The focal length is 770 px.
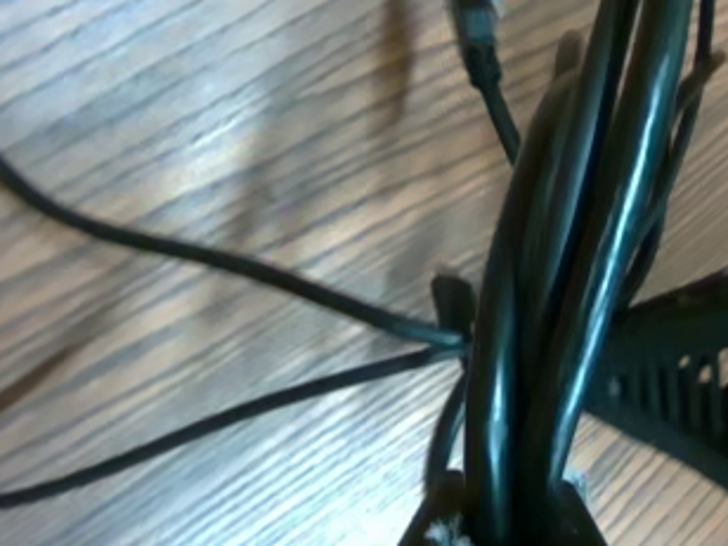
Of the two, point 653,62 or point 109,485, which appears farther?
point 109,485

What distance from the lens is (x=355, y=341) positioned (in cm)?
25.0

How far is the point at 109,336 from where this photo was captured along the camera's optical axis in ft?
0.74

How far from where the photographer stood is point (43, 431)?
8.86 inches

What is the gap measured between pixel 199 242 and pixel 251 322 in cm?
2.8

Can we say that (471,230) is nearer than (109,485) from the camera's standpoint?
No

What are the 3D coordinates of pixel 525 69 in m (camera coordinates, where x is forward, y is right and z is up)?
(0.256, 0.055, 0.070)

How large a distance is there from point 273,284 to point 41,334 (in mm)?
60

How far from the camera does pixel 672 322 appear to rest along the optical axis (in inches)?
6.06

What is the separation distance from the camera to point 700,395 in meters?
0.15

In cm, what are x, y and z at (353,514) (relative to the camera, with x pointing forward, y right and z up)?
(25.7, -0.2, -7.8)

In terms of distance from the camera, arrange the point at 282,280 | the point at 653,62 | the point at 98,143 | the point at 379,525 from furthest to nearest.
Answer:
the point at 379,525, the point at 282,280, the point at 98,143, the point at 653,62

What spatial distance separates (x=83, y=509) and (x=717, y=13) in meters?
0.28

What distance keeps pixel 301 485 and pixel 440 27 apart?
15.2 centimetres

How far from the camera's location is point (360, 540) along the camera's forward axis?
26.0 centimetres

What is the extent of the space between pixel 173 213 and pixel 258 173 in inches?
1.01

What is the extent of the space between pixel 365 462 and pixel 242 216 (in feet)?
0.29

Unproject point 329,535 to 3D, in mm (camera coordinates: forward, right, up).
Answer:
(256, -10, -84)

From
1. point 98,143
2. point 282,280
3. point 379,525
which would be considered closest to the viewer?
point 98,143

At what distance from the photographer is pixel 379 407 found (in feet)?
0.84

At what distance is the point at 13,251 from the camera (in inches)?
8.53

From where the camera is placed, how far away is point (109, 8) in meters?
0.21

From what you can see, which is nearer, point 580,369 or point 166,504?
point 580,369
